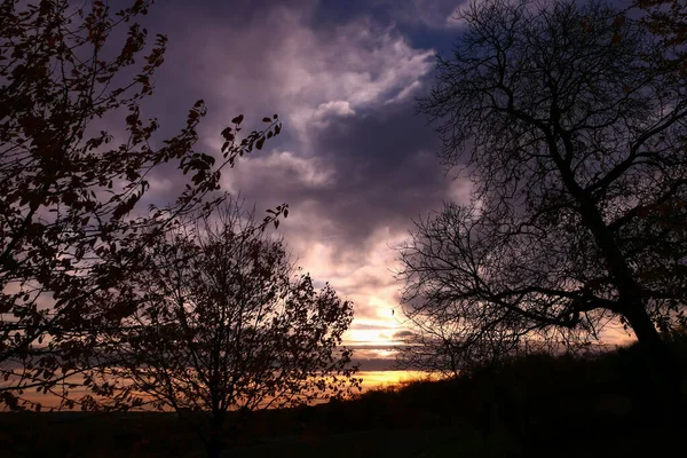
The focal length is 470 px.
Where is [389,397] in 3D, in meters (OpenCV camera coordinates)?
(4.34, 15.81, 43.53)

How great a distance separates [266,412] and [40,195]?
10.6 m

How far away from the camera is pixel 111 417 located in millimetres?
8430

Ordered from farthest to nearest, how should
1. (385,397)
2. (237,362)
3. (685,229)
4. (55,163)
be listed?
(385,397), (237,362), (685,229), (55,163)

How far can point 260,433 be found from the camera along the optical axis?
1491 cm

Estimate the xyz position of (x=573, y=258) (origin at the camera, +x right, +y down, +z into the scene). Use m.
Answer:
(5.23, 0.67, 10.59)

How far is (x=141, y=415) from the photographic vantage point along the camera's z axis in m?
12.5

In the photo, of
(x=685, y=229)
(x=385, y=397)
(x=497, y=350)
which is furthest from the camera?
(x=385, y=397)

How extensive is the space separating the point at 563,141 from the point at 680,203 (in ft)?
14.7

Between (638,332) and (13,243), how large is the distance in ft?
38.3

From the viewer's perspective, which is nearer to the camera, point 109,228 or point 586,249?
point 109,228

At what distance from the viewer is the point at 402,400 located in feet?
137

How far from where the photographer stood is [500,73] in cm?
1216

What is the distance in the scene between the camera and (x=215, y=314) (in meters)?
13.4

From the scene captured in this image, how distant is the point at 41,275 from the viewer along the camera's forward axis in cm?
635

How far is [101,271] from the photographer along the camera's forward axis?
642cm

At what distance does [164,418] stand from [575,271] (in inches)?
437

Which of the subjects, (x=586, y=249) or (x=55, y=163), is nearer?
(x=55, y=163)

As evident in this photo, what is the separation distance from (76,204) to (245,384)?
27.2ft

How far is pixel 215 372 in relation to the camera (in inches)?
504

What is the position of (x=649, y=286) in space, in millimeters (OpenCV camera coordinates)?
(6478, 1223, 9836)

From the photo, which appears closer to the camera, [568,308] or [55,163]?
[55,163]

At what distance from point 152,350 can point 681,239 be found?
1229 cm
